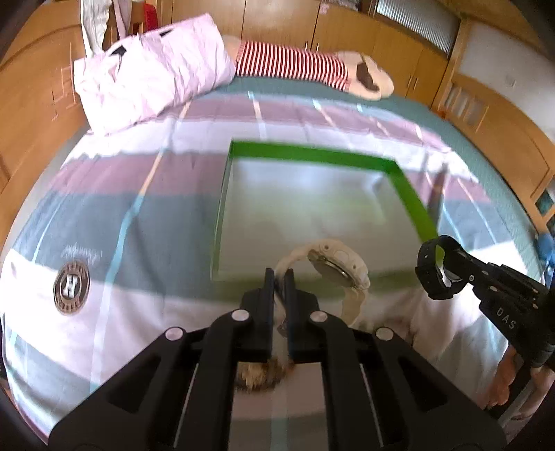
Q: What depth does the camera see the cream watch at (335, 267) at? Answer in centimetres. Just the number.
A: 12.5
Q: how far away is the green box at (409, 205) from the camera in this shot
Answer in centimetres. Just the number.
A: 28.9
Q: Is the point at (177, 303) less than 10 cm out from the lens? (Y/N)
A: N
